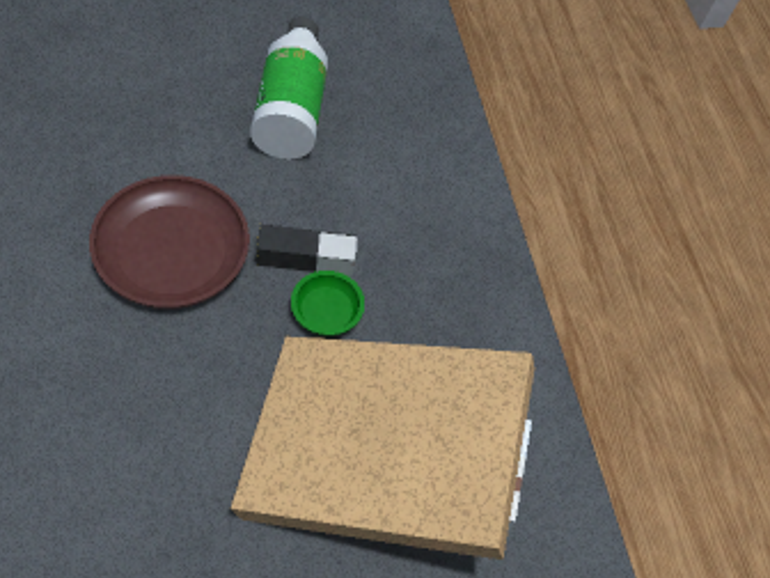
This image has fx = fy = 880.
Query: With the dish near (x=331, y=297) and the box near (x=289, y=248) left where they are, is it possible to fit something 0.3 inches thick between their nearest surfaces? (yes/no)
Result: No
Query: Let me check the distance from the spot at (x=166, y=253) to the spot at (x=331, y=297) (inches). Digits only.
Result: 5.8
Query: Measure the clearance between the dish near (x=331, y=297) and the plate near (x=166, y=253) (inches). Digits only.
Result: 1.9
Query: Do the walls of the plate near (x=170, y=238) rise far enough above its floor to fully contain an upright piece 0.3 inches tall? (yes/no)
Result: Yes
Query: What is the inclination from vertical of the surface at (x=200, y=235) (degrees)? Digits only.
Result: 90
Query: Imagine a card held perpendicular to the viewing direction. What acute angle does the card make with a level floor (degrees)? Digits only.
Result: 32
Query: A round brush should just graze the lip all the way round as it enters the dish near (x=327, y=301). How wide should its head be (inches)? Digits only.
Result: 2.1
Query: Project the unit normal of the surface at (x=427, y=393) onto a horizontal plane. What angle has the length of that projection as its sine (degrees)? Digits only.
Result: 21
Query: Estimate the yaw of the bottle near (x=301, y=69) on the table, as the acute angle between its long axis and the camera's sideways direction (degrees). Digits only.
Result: 85
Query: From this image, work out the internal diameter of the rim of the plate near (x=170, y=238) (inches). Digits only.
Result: 4.9
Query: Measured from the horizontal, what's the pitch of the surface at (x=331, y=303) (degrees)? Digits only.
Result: 0
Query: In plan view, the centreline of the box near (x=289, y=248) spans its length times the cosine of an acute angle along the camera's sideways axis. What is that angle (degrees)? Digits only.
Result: 3
